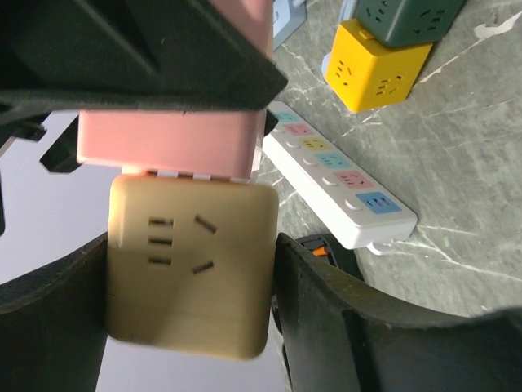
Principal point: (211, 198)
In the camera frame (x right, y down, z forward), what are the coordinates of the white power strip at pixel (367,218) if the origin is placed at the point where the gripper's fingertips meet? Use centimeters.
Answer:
(15.1, 0.1, 17.8)
